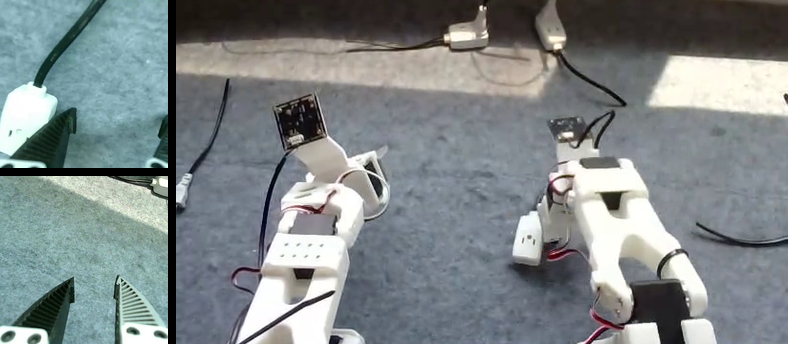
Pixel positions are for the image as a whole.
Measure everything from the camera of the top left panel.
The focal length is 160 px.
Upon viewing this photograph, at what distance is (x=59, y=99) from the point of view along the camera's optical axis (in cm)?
12.0

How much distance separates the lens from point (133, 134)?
0.429ft

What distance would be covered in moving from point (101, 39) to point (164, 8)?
4.0cm

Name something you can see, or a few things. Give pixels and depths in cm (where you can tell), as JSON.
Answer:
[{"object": "black cable", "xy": [71, 35]}, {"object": "white socket block", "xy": [24, 119], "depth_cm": 10.3}]

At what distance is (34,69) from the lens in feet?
0.365

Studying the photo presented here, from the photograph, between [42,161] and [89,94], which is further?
[89,94]

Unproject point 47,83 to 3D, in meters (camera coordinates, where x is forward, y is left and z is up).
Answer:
(0.115, 0.027, 0.001)

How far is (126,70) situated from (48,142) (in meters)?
0.068

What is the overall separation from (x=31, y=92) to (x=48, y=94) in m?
0.013

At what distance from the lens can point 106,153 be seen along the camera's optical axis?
14.1 cm

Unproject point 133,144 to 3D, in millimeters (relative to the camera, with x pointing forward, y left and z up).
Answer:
(136, -42, -53)

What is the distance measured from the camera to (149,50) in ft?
0.337

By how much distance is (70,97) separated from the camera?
119mm

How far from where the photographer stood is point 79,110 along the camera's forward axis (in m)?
0.123

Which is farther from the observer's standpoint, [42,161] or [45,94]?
[45,94]

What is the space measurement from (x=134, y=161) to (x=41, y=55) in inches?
4.82

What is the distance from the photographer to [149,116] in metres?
0.123
